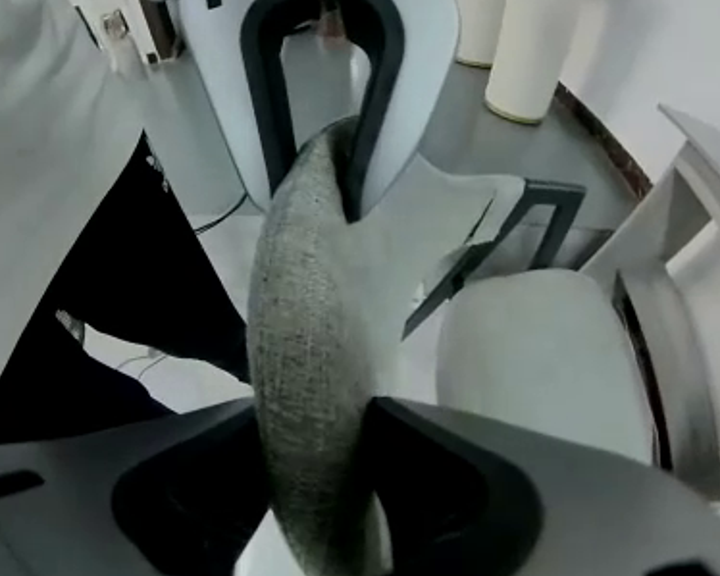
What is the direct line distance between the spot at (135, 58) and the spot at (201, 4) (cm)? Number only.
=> 313.0
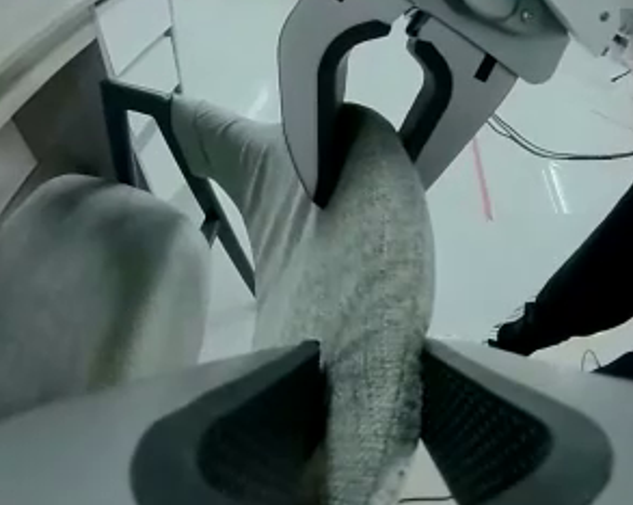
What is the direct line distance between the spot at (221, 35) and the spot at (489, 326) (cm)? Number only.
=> 188.6
